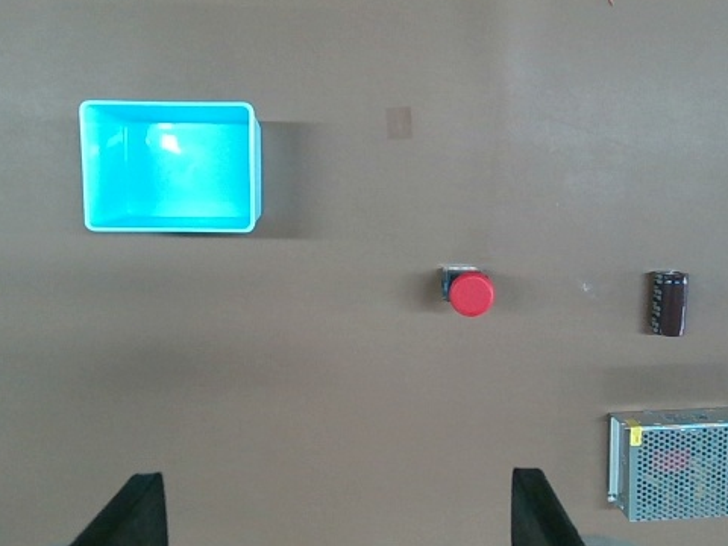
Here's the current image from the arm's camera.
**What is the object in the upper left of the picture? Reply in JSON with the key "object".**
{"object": "empty bright blue plastic bin"}

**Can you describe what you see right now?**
Looking down at a plain greyish-brown surface, I see a bright blue open bin, a red push button, a dark cylindrical component and a perforated metal case, with two dark gripper fingers at the bottom edge.

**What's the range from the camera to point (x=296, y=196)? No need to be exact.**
Maybe 57 cm.

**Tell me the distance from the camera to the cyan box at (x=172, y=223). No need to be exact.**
It's roughly 54 cm from the lens.

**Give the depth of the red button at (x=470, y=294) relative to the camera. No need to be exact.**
The camera is 50 cm from the red button at (x=470, y=294).

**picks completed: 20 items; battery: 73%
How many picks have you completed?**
I have completed 20 picks.

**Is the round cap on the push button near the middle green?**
No, the round cap on the push button is red.

